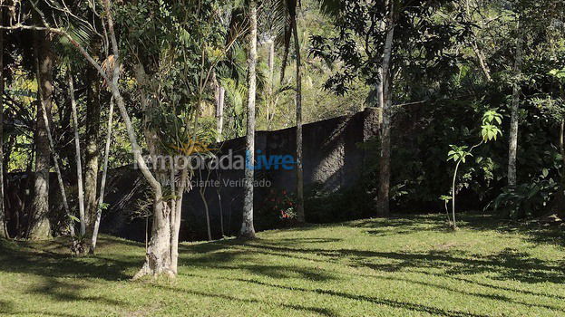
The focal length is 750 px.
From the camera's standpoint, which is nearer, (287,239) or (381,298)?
(381,298)

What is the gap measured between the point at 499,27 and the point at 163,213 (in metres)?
7.81

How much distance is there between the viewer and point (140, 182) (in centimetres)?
1378

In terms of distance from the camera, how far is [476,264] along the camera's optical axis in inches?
382

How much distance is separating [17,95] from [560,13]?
444 inches

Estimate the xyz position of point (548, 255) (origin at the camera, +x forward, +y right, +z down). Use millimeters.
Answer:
(10029, 3374, 1232)

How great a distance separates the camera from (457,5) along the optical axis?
696 inches

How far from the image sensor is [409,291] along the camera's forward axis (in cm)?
811

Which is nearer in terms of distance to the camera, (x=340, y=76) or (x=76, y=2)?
(x=76, y=2)

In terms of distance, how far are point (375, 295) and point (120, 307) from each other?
8.56 ft

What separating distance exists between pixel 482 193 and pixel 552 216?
2400mm

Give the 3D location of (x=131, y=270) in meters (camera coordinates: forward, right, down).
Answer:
(9.82, -1.98, 1.47)

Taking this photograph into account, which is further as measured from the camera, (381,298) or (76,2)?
(76,2)

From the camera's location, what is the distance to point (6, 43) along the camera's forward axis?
12722 millimetres

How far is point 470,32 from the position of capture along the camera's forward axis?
1592cm

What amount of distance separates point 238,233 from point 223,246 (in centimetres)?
468

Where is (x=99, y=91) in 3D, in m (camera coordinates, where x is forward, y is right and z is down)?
(12.79, -3.19, -1.16)

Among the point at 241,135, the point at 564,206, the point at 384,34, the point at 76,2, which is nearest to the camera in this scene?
the point at 76,2

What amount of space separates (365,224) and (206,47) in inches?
262

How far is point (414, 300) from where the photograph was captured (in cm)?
767

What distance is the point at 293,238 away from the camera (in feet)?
43.4

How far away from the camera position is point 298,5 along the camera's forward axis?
47.9ft

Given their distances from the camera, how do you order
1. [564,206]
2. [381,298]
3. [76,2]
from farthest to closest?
[564,206], [76,2], [381,298]
